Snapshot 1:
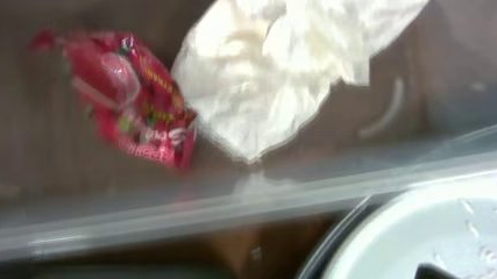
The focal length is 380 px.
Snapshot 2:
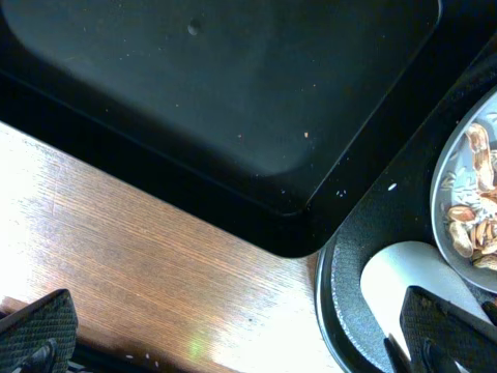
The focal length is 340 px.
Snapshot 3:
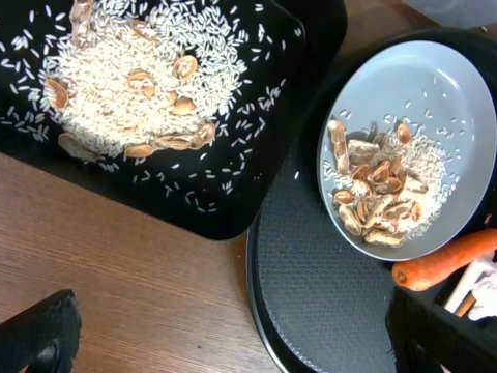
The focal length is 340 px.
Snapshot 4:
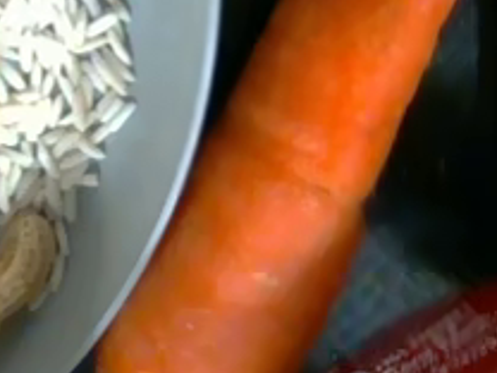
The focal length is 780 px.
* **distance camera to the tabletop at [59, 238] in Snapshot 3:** 23.2 cm
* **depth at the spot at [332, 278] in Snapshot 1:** 21.9 cm
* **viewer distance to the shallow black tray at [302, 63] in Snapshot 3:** 26.7 cm
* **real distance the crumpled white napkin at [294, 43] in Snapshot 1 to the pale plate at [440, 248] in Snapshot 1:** 14.1 cm
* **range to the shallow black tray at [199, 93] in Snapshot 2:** 21.8 cm
